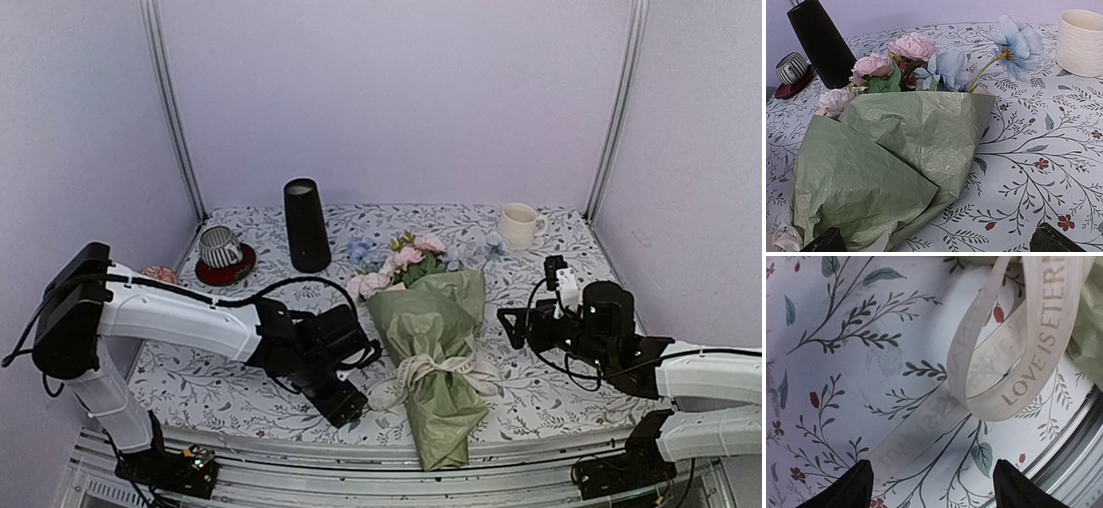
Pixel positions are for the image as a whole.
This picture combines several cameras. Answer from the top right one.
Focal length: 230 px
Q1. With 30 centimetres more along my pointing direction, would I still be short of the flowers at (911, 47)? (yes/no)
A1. No

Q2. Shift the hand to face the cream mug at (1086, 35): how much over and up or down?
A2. 21.9 centimetres right and 9.7 centimetres up.

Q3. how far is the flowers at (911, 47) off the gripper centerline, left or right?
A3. 2.9 centimetres left or so.

